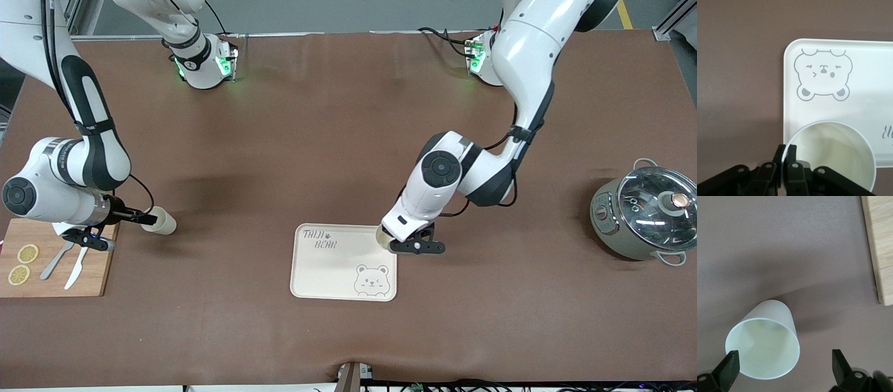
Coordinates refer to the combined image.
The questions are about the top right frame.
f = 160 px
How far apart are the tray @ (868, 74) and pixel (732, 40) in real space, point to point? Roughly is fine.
about 25cm
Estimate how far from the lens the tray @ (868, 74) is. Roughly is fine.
about 28cm
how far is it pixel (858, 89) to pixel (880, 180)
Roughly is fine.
about 17cm
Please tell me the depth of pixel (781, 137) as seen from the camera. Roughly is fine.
about 28cm
